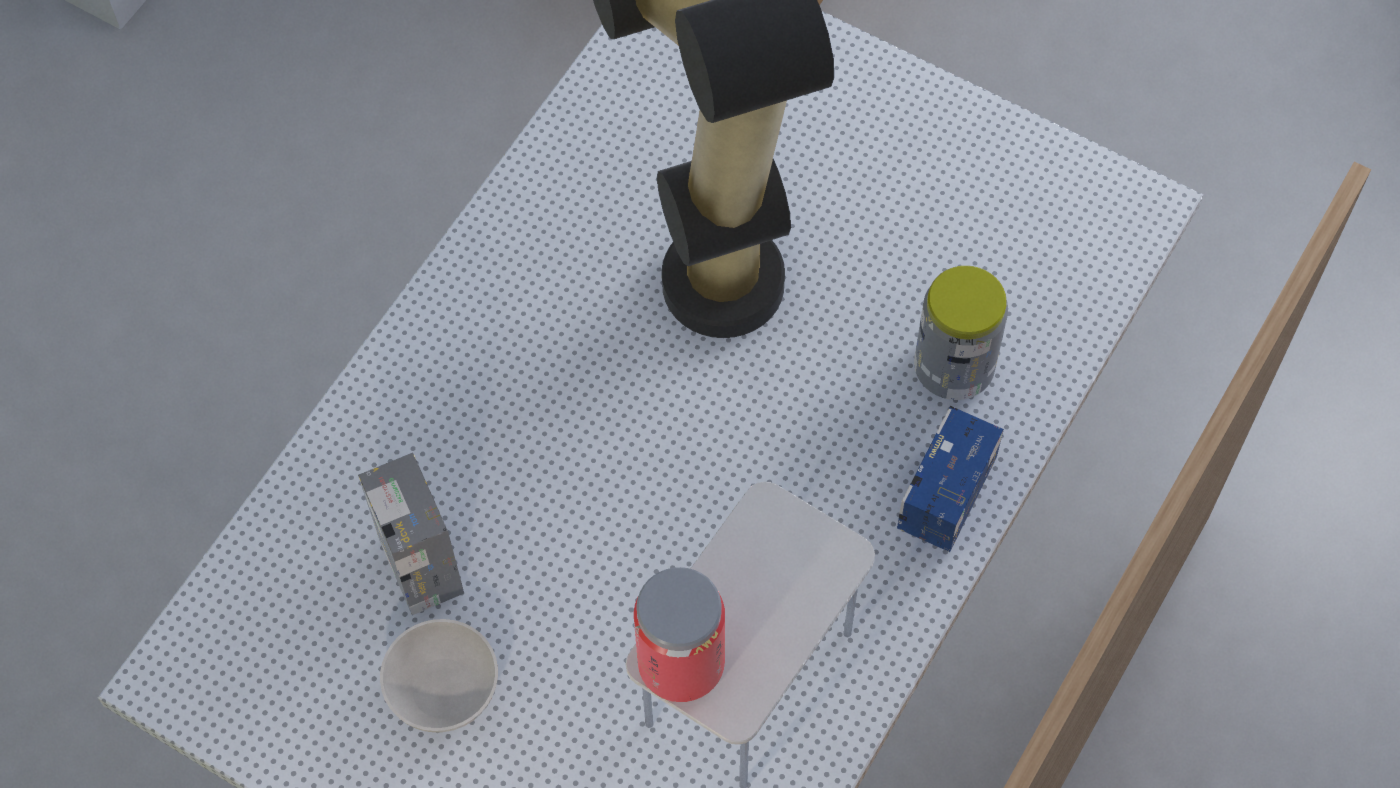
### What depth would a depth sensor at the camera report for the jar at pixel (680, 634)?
6.8 feet.

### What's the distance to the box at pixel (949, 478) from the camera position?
8.0 feet.

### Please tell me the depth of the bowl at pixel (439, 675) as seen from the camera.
7.9 feet.

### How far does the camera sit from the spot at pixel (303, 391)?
11.2 feet.

